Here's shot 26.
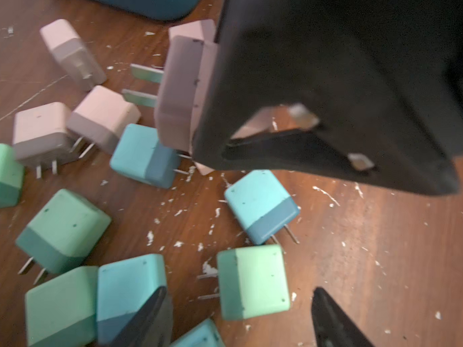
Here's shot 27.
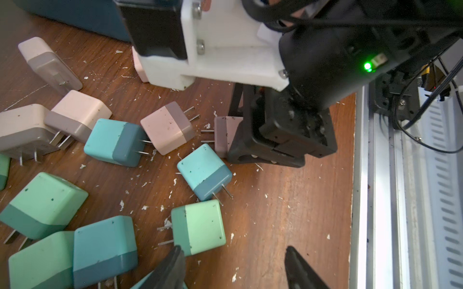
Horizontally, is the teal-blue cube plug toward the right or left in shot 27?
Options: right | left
left
